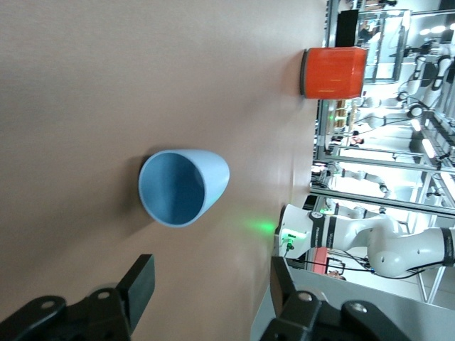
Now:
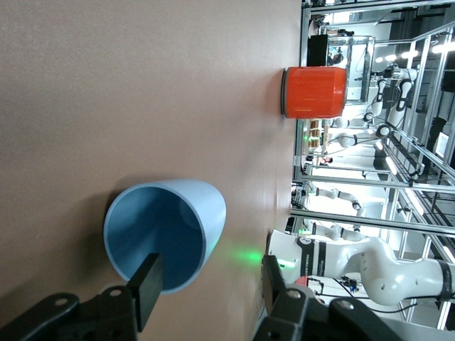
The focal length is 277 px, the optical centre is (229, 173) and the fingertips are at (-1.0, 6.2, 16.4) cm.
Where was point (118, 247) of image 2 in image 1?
[148, 196]
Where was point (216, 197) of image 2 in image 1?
[222, 166]
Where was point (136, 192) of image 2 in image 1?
[161, 156]
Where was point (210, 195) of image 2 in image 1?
[217, 163]
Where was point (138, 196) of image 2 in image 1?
[163, 160]
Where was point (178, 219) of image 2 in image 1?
[191, 180]
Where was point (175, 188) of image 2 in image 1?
[189, 155]
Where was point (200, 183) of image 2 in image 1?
[209, 153]
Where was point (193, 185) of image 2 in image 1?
[203, 154]
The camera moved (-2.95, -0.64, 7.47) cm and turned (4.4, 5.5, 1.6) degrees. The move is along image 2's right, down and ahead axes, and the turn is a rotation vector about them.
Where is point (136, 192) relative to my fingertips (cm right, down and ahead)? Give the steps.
Match in image 1: (161, 156)
Lens distortion: small, but there's too little parallax to triangulate reliably
Depth by eye: about 21.4 cm
Right of the camera = (x - centre x) * depth / focal length = (136 - 229) * 21.4 / 277 = -7.2 cm
Down from the camera = (y - centre y) * depth / focal length = (192 - 173) * 21.4 / 277 = 1.5 cm
From the fingertips = (right, down, depth) - fingertips = (-7.2, 1.5, 21.4) - (-1.0, 6.2, 16.4) = (-6.2, -4.7, 5.0) cm
Between the fingers? no
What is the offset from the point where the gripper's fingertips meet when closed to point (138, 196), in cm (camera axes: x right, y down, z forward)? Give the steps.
Match in image 1: (163, 160)
Lens distortion: small, but there's too little parallax to triangulate reliably
Depth by eye: about 22.2 cm
Right of the camera = (x - centre x) * depth / focal length = (138 - 229) * 22.2 / 277 = -7.3 cm
Down from the camera = (y - centre y) * depth / focal length = (196 - 173) * 22.2 / 277 = 1.8 cm
From the fingertips = (right, down, depth) - fingertips = (-7.3, 1.8, 22.2) - (-1.0, 6.2, 16.4) = (-6.3, -4.4, 5.8) cm
Between the fingers? no
